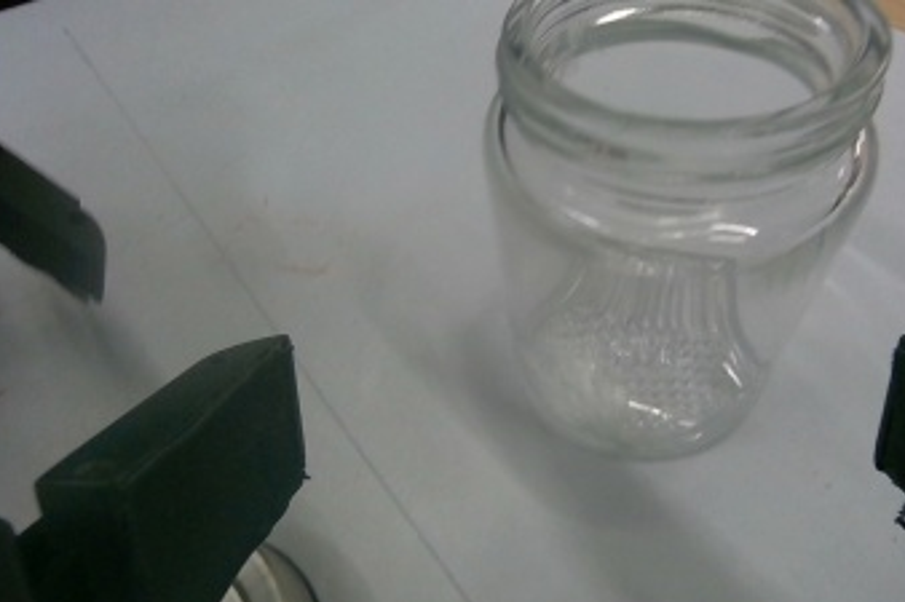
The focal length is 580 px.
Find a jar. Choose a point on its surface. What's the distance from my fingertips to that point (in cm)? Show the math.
Where the fingertips would meet: pixel (580, 354), depth ≈ 11.2 cm
Jar: pixel (686, 228), depth ≈ 20.4 cm
Forward = object depth − fingertip depth = 20.4 − 11.2 = 9.2 cm
Right of the fingertips ≈ 4.4 cm
Down from the fingertips ≈ -3.9 cm
Straight-line distance = √(forward² + right² + down²) = √(9.2² + 4.4² + (-3.9)²) = 10.9 cm
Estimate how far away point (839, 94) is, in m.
0.238
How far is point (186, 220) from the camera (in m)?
0.222
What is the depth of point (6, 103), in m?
0.274
